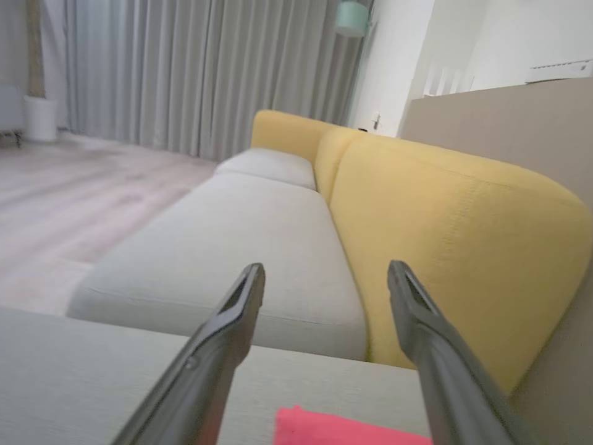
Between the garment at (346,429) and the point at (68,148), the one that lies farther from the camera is the point at (68,148).
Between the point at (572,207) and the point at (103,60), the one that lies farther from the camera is the point at (103,60).
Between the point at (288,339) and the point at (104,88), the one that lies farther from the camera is the point at (104,88).
